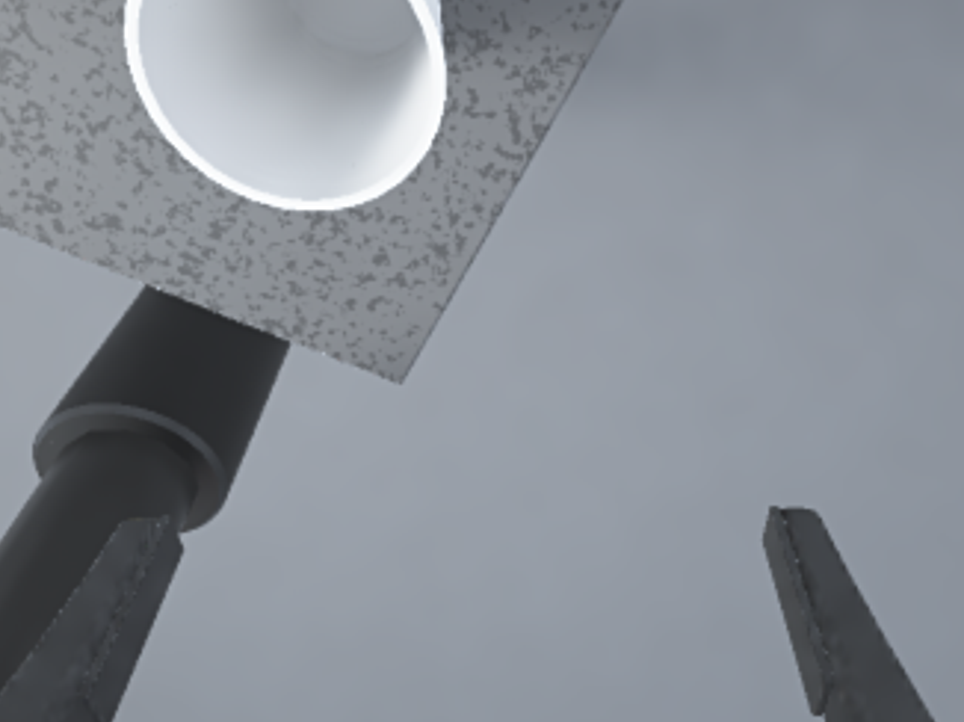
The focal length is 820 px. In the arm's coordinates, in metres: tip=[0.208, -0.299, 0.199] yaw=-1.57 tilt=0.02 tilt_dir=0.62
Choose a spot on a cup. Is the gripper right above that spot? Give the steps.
Cup: at (291, 45)
Where the gripper would land: (513, 73)
Offset right in the picture ≈ -0.074 m
Offset up in the picture ≈ 0.016 m
Picture right, in the arm's axes = (cos(yaw), sin(yaw)) = (cos(-1.57), sin(-1.57)) = (0.001, -1.000)
Picture up, in the arm's axes = (-sin(yaw), cos(yaw)) = (1.000, 0.001)
Move = offset right · picture right + offset up · picture up = -0.074 · (0.001, -1.000) + 0.016 · (1.000, 0.001) = (0.016, 0.074) m
New position = tip + move = (0.208, -0.299) + (0.016, 0.074) = (0.224, -0.225) m
Distance to move = √(0.016² + 0.074²) = 0.076 m
Lined up (within 0.02 m)? 0.076 ≥ 0.02, so no
